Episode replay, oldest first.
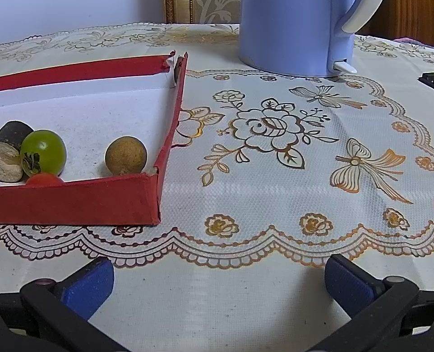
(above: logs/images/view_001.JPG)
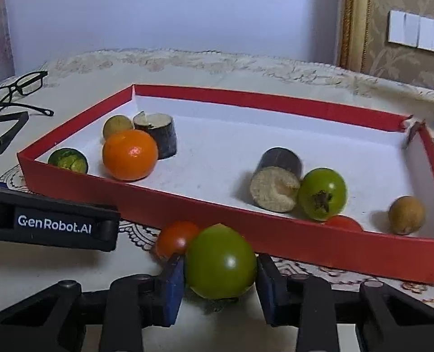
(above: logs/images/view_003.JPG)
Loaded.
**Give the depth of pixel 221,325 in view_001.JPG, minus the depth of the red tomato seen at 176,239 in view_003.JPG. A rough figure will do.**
-42 mm

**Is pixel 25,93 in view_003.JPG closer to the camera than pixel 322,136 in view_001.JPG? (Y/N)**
N

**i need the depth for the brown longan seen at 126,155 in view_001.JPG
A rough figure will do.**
approx. 195 mm

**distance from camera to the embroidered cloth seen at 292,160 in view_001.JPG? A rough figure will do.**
approx. 225 mm

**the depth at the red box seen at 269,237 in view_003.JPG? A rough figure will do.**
approx. 176 mm

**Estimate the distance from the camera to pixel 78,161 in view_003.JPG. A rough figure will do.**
approx. 243 mm

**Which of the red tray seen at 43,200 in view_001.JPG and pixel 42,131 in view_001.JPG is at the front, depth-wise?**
the red tray seen at 43,200 in view_001.JPG

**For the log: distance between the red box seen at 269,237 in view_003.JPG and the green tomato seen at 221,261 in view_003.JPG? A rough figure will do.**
approx. 59 mm

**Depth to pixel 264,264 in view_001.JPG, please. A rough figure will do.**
approx. 156 mm

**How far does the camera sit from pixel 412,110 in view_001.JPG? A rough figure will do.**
approx. 297 mm

